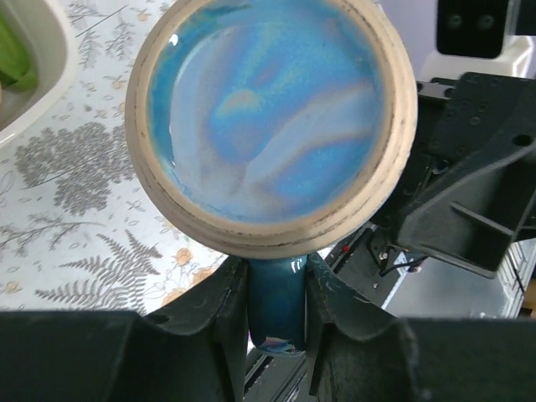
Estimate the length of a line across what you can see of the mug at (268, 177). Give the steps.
Physical span ≈ 6.9 cm
Opposite edges: (139, 177), (398, 177)
Span in the image = 398 − 139 = 259 px
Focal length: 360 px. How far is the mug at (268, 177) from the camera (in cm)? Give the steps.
Depth = focal length × physical span ÷ span in the image = 360 × 6.9 ÷ 259 = 9.6 cm
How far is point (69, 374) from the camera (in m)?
0.03
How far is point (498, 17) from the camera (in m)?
0.20
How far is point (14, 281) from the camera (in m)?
0.32
